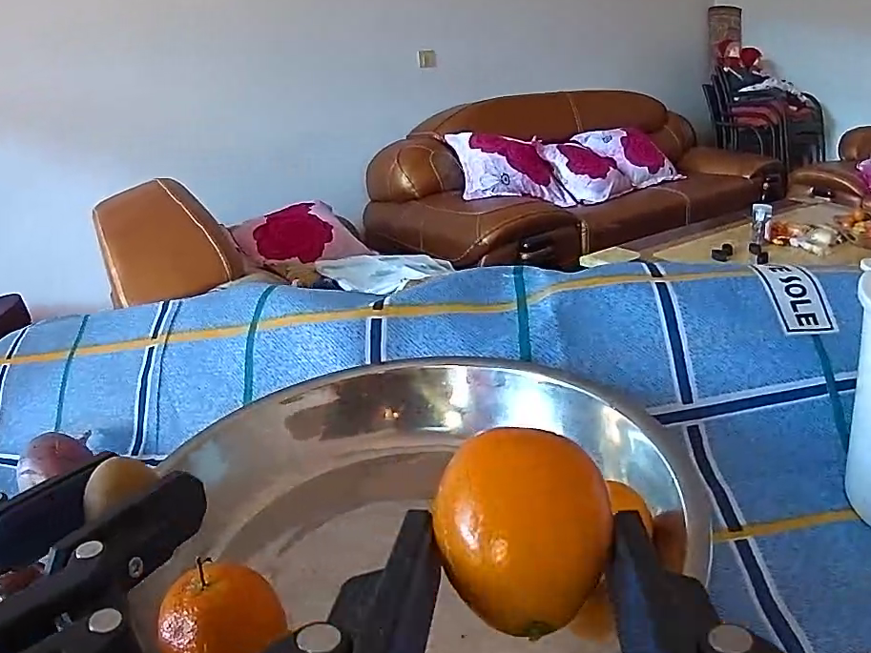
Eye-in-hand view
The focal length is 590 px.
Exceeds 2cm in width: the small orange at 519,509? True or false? true
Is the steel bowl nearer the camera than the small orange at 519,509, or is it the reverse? the small orange
